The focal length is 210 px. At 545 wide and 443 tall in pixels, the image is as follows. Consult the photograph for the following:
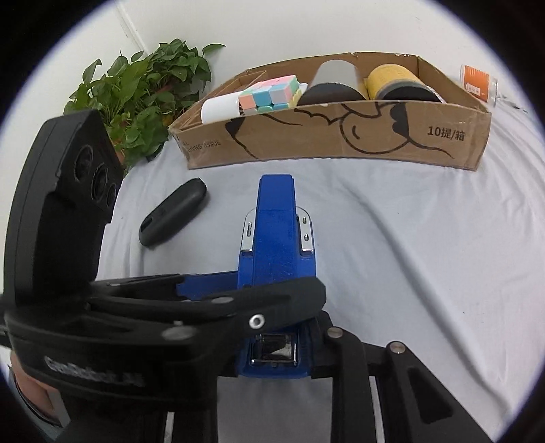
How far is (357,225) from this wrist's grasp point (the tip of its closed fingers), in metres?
0.09

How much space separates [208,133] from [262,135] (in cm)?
7.1

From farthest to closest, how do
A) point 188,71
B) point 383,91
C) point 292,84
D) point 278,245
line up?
point 188,71, point 292,84, point 383,91, point 278,245

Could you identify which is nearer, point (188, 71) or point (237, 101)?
point (237, 101)

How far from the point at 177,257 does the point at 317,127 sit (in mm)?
197

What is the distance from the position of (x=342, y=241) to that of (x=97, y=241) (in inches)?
6.56

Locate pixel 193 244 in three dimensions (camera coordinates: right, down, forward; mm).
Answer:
(-84, 10, 209)

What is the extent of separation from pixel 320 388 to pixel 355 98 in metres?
0.23

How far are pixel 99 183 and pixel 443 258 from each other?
0.23 metres

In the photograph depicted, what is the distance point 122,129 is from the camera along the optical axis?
1.147ft

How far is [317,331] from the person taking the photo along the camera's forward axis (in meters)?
0.08

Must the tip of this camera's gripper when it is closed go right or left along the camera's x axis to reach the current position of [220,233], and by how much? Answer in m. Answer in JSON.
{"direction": "left", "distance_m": 0.054}

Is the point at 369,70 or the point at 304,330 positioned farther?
the point at 369,70

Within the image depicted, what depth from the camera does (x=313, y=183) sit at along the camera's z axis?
0.20 metres

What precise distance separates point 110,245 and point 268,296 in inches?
13.45

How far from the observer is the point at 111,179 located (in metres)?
0.09

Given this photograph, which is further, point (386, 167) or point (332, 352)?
point (386, 167)

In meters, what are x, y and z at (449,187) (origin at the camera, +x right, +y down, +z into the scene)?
(0.170, -0.045, 0.145)

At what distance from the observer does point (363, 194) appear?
0.17m

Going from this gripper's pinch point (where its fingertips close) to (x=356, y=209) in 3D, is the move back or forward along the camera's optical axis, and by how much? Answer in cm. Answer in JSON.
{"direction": "forward", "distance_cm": 3.9}

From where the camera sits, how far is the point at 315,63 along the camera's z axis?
0.35 metres

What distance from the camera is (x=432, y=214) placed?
140 millimetres

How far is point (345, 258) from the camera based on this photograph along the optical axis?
14.8cm

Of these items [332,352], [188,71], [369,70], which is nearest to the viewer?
[332,352]

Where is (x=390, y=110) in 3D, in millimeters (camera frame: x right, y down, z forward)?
(103, -110, 141)

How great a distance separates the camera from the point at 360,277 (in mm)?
136

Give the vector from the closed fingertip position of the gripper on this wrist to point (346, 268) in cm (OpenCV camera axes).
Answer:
(5.1, -1.2, 1.4)
